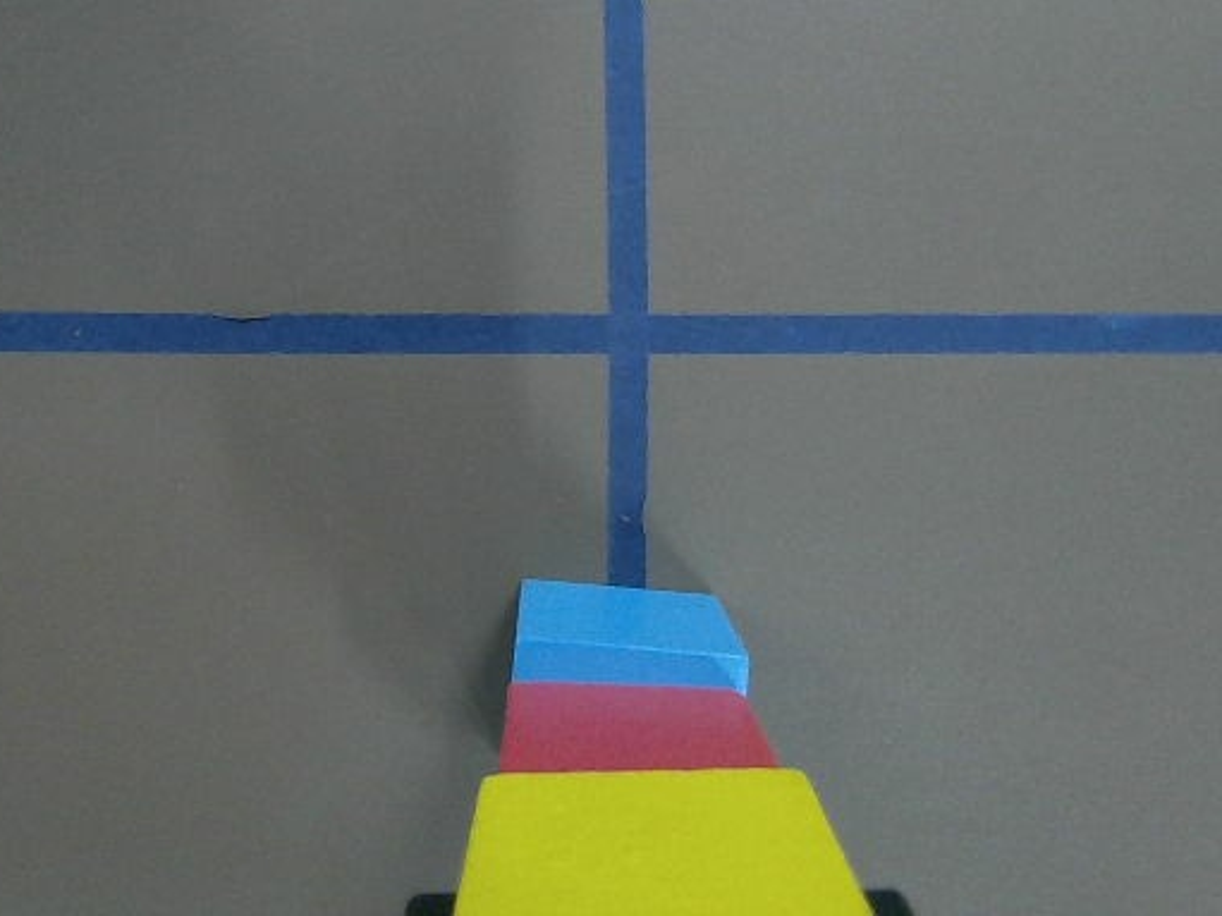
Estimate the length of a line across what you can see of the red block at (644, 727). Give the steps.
True size ~ 4.9 cm
Opposite edges: (505, 727), (759, 727)
Apparent size = 759 - 505 = 254 px
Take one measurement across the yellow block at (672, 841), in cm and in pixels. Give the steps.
True size ~ 4.9 cm
Opposite edges: (469, 841), (835, 841)
Apparent size = 835 - 469 = 366 px
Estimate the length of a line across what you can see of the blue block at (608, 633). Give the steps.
True size ~ 4.9 cm
Opposite edges: (517, 629), (739, 641)
Apparent size = sqrt((739 - 517)**2 + (641 - 629)**2) = 222 px
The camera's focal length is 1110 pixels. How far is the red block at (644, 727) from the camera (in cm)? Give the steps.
Depth = focal length * true size / apparent size = 1110 * 4.9 / 254 = 21.4 cm
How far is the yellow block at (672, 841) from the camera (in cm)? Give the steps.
Depth = focal length * true size / apparent size = 1110 * 4.9 / 366 = 14.9 cm
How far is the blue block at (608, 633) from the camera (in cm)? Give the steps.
Depth = focal length * true size / apparent size = 1110 * 4.9 / 222 = 24.5 cm
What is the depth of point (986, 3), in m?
0.280
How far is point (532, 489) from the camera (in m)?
0.284
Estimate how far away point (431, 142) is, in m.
0.279
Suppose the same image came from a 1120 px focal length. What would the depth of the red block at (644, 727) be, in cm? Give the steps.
Depth = focal length * true size / apparent size = 1120 * 4.9 / 254 = 21.6 cm
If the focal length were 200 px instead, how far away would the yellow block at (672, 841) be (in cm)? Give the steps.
Depth = focal length * true size / apparent size = 200 * 4.9 / 366 = 2.7 cm
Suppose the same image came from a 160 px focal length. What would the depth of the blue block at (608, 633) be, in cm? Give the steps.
Depth = focal length * true size / apparent size = 160 * 4.9 / 222 = 3.5 cm
